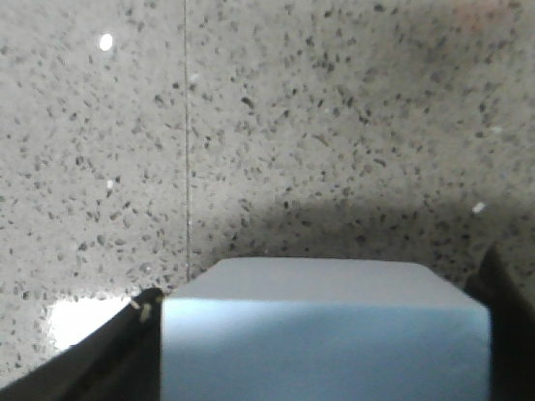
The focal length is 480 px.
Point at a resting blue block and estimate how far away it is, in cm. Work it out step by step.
Location: (278, 344)
Opposite edges: (163, 344), (489, 344)
Size in the image = 489 - 163 = 326 px
True size ~ 5.9 cm
Depth = focal length * true size / size in the image = 480 * 5.9 / 326 = 8.7 cm
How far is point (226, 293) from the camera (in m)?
0.092
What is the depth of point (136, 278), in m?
0.145
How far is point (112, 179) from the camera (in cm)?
14.6
